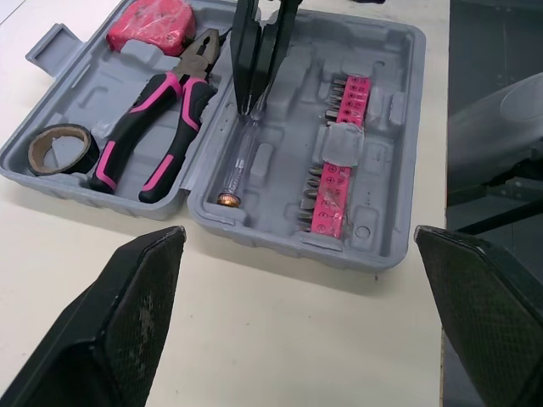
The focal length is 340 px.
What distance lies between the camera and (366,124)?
219 millimetres

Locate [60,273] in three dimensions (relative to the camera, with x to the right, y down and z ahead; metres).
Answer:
(-0.120, 0.039, 0.186)

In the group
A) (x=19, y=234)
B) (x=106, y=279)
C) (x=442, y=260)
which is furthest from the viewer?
(x=19, y=234)

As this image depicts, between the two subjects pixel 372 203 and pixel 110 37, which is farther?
pixel 110 37

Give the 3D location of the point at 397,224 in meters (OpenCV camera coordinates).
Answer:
(0.068, 0.011, 0.182)

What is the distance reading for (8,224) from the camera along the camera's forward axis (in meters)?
0.201

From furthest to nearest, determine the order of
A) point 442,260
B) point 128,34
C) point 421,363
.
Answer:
point 128,34, point 421,363, point 442,260

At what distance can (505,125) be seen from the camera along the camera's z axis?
1.090ft

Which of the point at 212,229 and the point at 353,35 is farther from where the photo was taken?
the point at 353,35

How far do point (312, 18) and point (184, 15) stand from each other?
0.102 m

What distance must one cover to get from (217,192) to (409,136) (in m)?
0.123

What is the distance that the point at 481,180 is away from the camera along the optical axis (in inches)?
14.88

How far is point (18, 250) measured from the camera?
193mm

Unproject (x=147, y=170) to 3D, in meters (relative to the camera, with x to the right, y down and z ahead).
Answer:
(-0.078, -0.022, 0.206)

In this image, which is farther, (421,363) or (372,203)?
(372,203)

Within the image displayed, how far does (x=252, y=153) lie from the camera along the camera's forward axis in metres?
0.211

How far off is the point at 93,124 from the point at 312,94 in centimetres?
15.1

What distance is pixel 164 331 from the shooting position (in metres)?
0.082

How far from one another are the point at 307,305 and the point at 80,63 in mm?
234

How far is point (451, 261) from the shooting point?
83 mm

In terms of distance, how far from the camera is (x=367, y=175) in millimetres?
209

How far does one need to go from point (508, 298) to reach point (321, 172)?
0.142 m

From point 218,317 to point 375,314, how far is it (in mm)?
83
